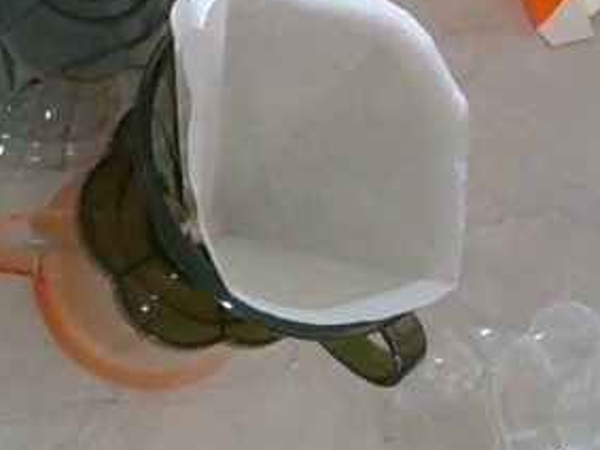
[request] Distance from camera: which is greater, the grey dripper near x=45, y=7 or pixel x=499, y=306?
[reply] pixel x=499, y=306
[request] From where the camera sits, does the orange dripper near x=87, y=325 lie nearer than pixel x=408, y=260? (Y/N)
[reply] N
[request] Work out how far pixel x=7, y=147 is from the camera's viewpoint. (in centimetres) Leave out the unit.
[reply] 34.5
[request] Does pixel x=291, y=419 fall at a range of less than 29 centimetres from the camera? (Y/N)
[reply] N
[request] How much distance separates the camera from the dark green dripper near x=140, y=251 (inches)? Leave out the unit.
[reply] 11.2
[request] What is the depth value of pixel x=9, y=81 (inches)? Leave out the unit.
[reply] 11.2
